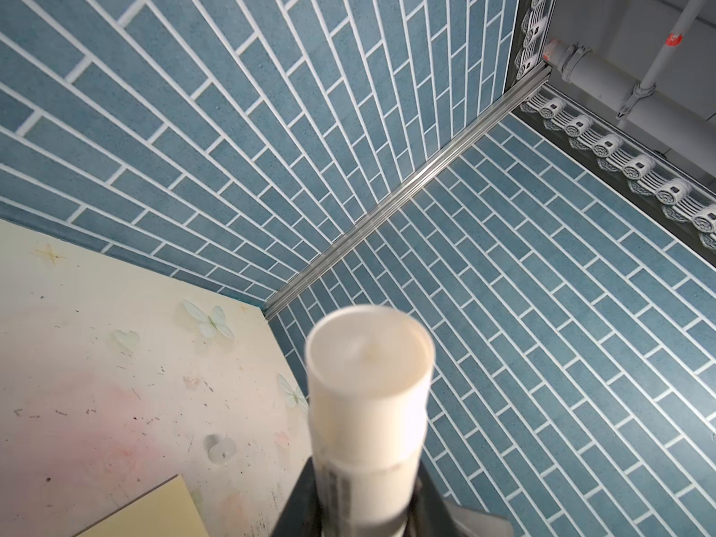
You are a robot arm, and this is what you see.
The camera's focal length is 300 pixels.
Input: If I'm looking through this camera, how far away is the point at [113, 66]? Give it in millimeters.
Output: 362 mm
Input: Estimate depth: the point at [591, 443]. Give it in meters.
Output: 0.552 m
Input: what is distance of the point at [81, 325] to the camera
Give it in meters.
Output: 0.367 m
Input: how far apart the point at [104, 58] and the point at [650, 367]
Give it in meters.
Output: 0.952 m
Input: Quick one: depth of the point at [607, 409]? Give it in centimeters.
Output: 55.9 cm
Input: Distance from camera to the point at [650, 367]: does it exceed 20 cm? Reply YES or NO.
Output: YES
